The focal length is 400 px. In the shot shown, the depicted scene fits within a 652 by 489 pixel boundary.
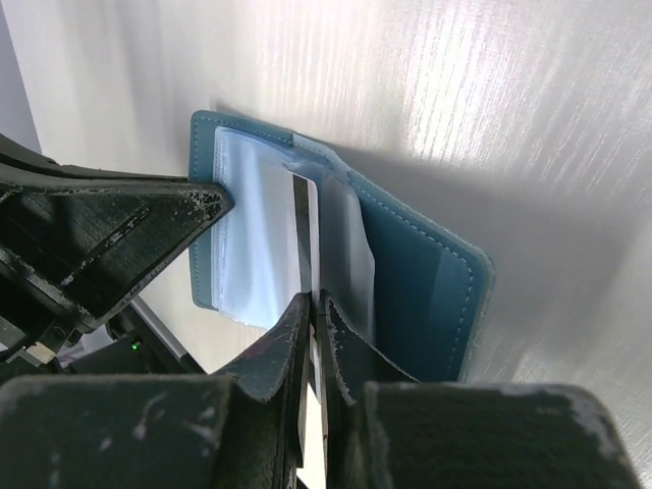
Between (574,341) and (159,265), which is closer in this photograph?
(574,341)

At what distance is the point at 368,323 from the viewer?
0.441 ft

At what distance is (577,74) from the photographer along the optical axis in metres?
0.09

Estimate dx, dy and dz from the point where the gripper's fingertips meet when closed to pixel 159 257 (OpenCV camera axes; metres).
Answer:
(-0.073, -0.016, 0.033)

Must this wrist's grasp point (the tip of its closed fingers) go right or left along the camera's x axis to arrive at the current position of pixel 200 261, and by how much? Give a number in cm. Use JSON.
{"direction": "left", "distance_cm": 6.0}

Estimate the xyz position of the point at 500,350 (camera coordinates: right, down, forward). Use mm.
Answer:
(53, 31, 121)

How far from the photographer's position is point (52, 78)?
0.35m

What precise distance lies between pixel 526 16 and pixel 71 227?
0.18 m

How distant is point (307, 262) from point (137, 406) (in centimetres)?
11.5

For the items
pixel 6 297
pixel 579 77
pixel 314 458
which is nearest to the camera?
pixel 579 77

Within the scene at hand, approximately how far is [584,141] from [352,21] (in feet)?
0.24

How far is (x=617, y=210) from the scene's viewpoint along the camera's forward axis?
0.09 metres

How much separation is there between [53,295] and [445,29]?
0.580 feet

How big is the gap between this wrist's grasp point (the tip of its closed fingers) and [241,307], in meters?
0.07

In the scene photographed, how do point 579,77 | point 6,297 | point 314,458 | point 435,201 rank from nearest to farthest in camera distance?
point 579,77 < point 435,201 < point 6,297 < point 314,458

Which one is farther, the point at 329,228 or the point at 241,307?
the point at 241,307

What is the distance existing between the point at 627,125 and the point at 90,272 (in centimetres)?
19.4

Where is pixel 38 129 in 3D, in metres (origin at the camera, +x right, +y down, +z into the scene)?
(-0.324, -0.133, 0.444)

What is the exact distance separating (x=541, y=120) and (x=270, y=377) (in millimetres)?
84

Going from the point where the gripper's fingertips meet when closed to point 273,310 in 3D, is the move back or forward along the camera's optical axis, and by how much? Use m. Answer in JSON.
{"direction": "forward", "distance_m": 0.039}

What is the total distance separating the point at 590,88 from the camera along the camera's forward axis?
8.5 centimetres

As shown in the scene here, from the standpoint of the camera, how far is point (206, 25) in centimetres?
17.1

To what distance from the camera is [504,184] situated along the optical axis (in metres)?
0.10

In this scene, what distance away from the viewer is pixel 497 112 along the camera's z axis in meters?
0.10

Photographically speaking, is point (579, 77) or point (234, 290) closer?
point (579, 77)

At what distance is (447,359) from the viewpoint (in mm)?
129

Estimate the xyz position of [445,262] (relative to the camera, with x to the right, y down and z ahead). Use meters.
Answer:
(0.036, 0.004, 0.119)
